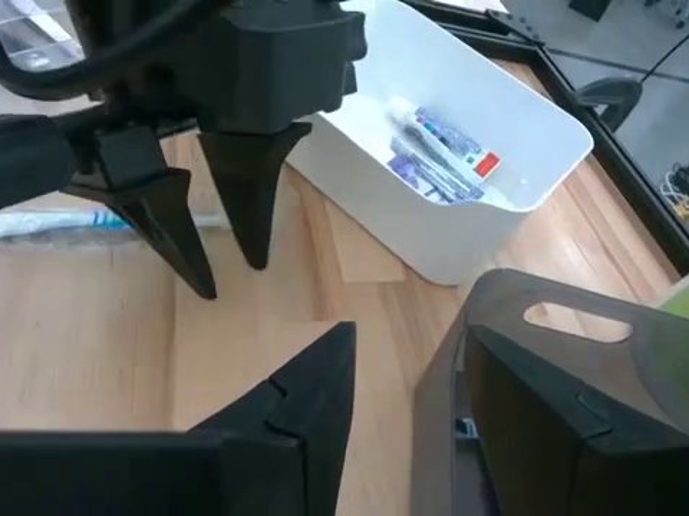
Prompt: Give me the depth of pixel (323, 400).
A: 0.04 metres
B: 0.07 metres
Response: B: 0.07 metres

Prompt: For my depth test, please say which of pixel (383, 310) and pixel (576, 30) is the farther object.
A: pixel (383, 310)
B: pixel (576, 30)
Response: B: pixel (576, 30)

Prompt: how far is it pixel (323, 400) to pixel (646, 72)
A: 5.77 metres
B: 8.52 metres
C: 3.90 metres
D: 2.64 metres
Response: C: 3.90 metres

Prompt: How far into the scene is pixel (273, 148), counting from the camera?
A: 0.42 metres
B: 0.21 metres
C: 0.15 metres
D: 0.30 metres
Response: B: 0.21 metres

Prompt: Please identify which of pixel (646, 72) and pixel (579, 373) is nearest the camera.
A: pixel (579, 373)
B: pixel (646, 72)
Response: A: pixel (579, 373)

